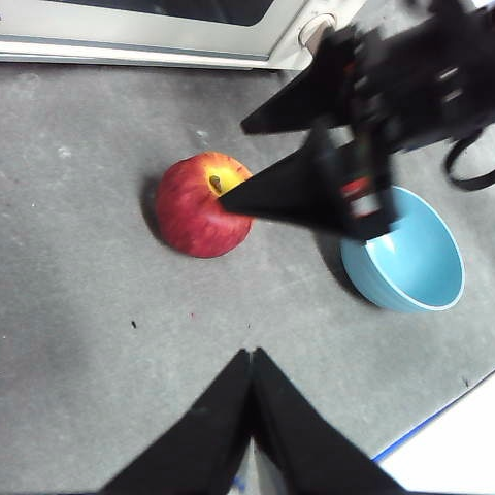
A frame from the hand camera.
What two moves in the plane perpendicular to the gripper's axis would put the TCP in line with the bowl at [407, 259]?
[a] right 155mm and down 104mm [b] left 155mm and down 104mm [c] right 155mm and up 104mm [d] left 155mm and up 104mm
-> a
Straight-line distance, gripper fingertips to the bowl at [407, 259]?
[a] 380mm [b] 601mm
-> a
